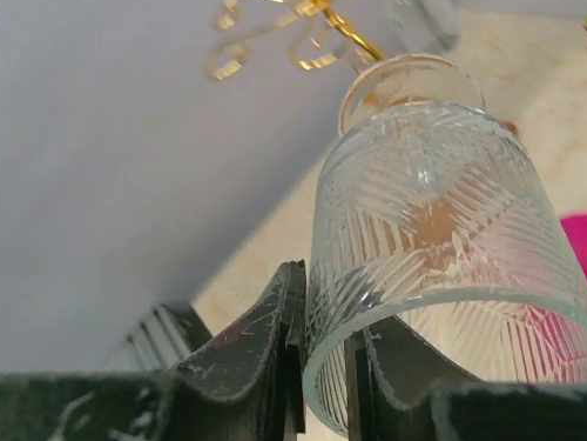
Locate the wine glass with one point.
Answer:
[440,235]

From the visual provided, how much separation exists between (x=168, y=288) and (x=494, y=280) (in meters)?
0.833

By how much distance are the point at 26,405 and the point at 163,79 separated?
76.0 centimetres

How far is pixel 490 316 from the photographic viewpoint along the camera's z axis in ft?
0.438

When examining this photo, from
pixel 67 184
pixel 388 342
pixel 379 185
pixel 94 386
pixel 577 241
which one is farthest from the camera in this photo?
pixel 67 184

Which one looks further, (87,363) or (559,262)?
(87,363)

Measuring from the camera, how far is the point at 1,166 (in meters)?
0.689

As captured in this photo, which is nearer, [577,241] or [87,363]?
[577,241]

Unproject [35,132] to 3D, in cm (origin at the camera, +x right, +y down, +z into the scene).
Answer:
(-33.6, -11.6, 69.2)

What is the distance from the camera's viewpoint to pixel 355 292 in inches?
4.01

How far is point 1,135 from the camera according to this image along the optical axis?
2.216 feet

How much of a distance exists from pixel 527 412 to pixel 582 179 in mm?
617

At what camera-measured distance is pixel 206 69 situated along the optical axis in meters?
0.769

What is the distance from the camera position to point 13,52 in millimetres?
645

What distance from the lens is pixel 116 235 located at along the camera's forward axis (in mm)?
803

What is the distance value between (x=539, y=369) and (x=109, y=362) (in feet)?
2.806

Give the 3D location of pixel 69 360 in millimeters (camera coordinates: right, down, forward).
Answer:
(-352, 221, 844)

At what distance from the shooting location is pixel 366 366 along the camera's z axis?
0.256 ft
